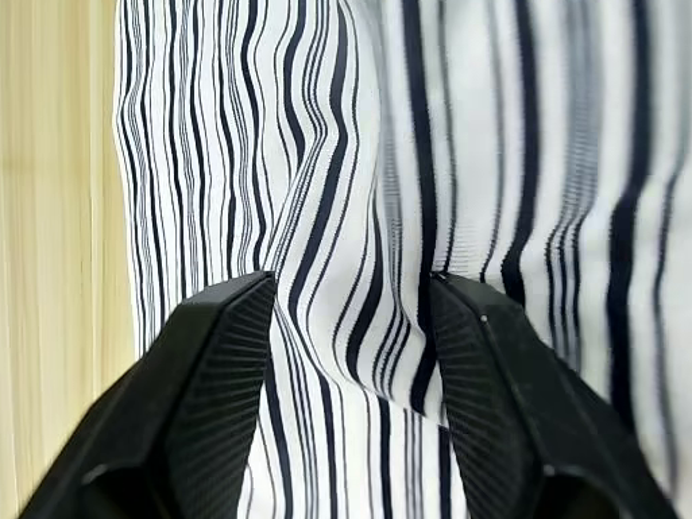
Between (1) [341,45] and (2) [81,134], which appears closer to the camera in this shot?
(1) [341,45]

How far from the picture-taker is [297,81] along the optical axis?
0.413 ft

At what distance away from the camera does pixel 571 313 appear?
7.7 cm

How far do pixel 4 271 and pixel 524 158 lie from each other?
0.525m

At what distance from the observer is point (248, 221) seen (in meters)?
0.147

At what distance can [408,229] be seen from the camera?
0.097 metres

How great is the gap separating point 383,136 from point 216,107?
0.087 metres

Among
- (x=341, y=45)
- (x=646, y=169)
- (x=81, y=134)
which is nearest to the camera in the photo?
(x=646, y=169)

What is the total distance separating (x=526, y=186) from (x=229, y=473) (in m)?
0.077

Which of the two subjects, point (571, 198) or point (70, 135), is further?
point (70, 135)

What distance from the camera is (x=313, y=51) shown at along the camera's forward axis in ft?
0.395

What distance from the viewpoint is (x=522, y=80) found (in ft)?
0.257

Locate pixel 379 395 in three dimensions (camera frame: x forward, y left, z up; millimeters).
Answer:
(109, -9, -37)

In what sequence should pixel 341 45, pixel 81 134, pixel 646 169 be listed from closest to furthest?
pixel 646 169 < pixel 341 45 < pixel 81 134

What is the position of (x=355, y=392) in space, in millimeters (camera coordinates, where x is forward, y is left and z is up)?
(115, -3, -38)

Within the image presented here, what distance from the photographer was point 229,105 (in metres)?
0.151

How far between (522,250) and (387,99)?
0.047 metres

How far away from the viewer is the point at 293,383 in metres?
0.131

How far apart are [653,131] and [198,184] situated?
0.153 meters

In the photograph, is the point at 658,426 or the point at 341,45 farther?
the point at 341,45

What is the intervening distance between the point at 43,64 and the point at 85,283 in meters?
0.161

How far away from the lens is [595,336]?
0.244ft

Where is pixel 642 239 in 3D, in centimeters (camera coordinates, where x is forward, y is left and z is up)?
(6.9, -5.2, 0.4)
